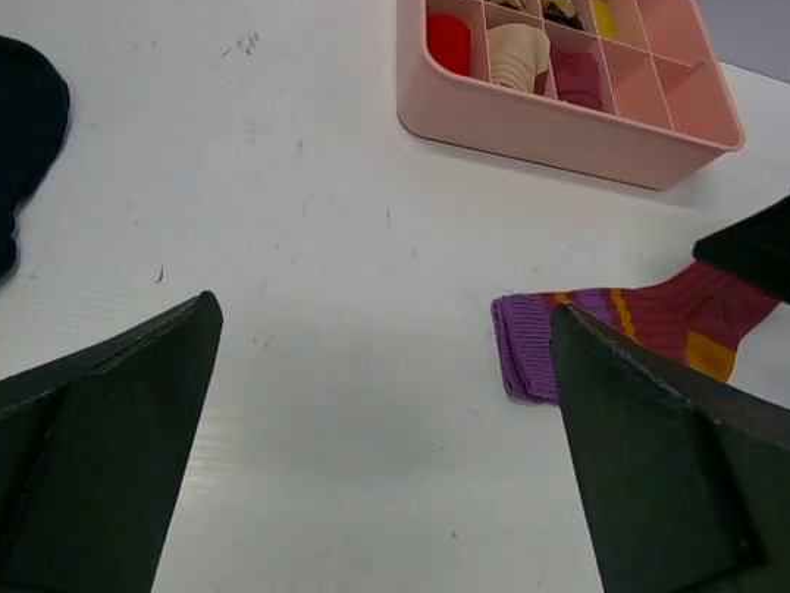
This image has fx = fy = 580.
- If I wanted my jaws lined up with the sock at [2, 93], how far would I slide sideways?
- Left: 25.7 centimetres.
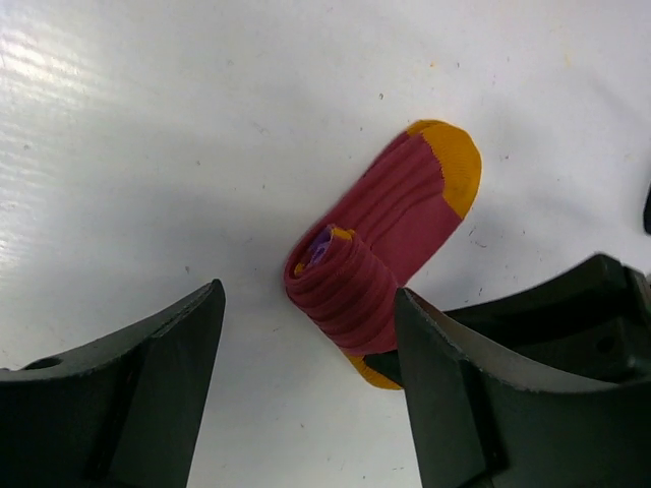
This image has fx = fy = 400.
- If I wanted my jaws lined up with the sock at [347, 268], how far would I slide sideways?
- Right: 1.6 centimetres.
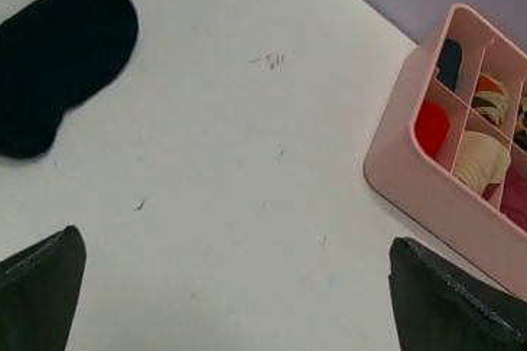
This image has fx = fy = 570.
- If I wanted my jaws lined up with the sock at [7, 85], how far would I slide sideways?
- Left: 17.9 centimetres.
